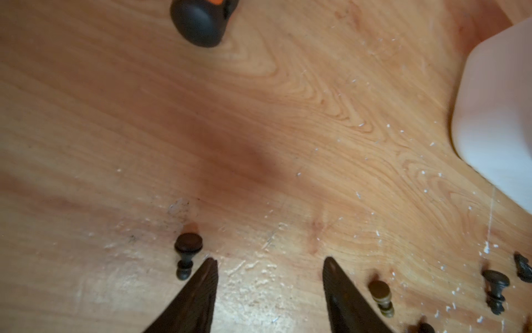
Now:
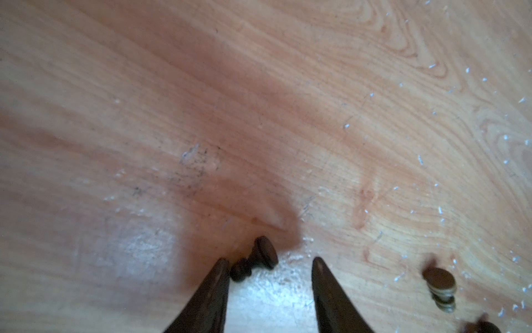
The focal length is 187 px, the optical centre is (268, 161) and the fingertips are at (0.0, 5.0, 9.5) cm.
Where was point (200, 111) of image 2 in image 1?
[184, 172]
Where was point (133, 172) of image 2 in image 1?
[130, 223]
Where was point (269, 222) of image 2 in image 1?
[240, 254]
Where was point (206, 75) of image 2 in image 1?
[188, 145]
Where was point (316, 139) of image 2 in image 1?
[275, 186]
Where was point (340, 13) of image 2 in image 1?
[289, 93]
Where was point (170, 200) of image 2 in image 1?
[159, 243]
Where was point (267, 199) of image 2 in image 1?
[238, 236]
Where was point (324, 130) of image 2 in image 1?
[281, 179]
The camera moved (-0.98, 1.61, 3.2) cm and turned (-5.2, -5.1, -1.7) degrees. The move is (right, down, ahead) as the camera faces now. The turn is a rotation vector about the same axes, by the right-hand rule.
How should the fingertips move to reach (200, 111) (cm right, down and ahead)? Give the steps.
Same point in image 1: (184, 172)
Lens distortion: small, but non-square pixels can throw off triangulation
Depth: about 8.7 cm
Right of the camera = (x - centre x) * depth / focal length = (200 - 268) * 8.7 / 187 = -3.2 cm
Down from the camera = (y - centre y) * depth / focal length = (111 - 161) * 8.7 / 187 = -2.3 cm
From the fingertips = (right, down, depth) - fingertips = (-3.2, -2.3, 8.7) - (0.0, 5.0, 9.5) = (-3.2, -7.3, -0.8) cm
Would closing now pinch that exact spot? no
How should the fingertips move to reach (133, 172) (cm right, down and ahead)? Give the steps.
Same point in image 1: (130, 223)
Lens distortion: small, but non-square pixels can throw off triangulation
Depth: about 8.1 cm
Right of the camera = (x - centre x) * depth / focal length = (133 - 268) * 8.1 / 187 = -5.8 cm
Down from the camera = (y - centre y) * depth / focal length = (172 - 161) * 8.1 / 187 = 0.5 cm
From the fingertips = (right, down, depth) - fingertips = (-5.8, 0.5, 8.1) - (0.0, 5.0, 9.5) = (-5.8, -4.5, -1.4) cm
Would closing now pinch that exact spot? no
